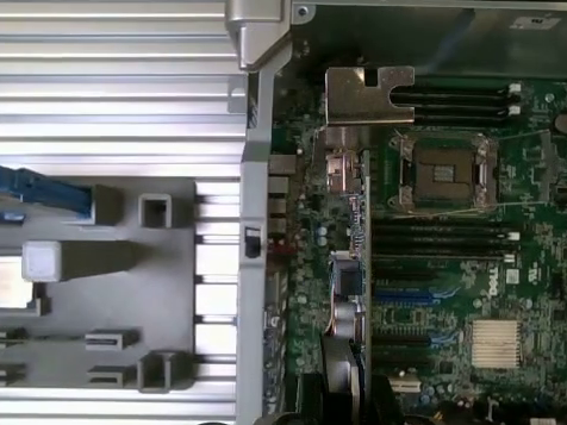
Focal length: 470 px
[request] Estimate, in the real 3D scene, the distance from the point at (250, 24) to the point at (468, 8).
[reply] About 138 mm apart.
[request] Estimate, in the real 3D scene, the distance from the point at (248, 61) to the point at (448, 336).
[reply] Somewhere around 299 mm.
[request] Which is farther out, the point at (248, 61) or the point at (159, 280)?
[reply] the point at (159, 280)
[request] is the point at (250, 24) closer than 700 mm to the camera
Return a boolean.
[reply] true
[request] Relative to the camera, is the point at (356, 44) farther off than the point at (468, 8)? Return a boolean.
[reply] true
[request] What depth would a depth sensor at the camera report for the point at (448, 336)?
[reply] It's about 423 mm away.
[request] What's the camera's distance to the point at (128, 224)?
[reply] Somewhere near 473 mm.
